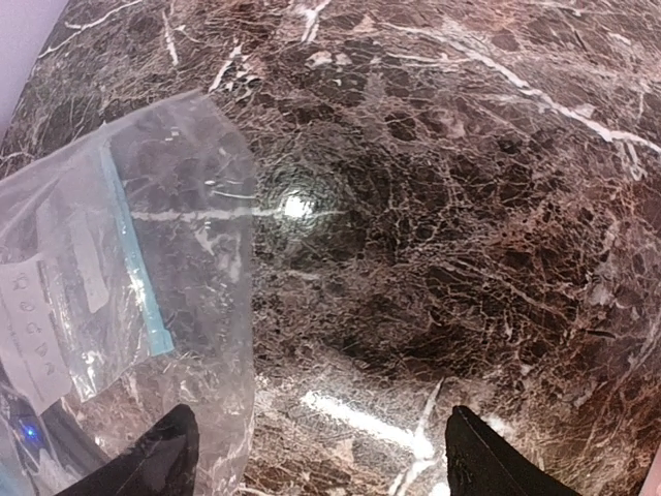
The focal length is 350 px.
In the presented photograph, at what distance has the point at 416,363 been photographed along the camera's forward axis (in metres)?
0.16

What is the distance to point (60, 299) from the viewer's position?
242 millimetres

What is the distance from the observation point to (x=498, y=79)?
0.16 metres

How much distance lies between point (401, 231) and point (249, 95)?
0.13m

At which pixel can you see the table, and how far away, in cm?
(434, 207), 16.5 cm

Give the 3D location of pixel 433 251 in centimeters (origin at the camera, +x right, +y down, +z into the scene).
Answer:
(5.3, 0.1, 16.3)

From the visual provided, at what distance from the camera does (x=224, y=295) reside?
7.75 inches

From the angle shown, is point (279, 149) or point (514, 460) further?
point (279, 149)

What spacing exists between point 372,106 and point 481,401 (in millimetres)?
161

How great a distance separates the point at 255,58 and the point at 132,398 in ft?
0.83

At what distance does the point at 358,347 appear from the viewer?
0.17m

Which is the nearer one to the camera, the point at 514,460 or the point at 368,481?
the point at 514,460

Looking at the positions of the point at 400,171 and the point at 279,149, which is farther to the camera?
the point at 279,149

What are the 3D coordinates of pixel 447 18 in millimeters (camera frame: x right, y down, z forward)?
(76, -137, 171)

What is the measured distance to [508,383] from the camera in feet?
0.47

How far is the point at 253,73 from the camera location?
20.9 cm

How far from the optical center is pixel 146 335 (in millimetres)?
214
